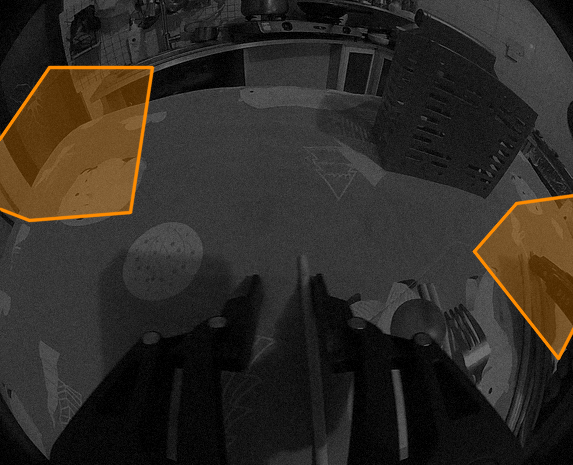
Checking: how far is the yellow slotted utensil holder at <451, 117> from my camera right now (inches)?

5.0

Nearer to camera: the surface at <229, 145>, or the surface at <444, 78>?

surface at <444, 78>

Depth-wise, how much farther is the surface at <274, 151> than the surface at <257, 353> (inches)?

3.4

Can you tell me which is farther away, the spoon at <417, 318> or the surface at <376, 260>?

surface at <376, 260>

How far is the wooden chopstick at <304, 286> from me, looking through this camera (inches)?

4.8

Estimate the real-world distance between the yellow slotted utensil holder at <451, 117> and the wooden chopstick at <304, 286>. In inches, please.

6.9

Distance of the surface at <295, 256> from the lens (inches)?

5.3

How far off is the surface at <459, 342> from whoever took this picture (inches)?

3.8

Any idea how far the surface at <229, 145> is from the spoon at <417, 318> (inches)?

8.1

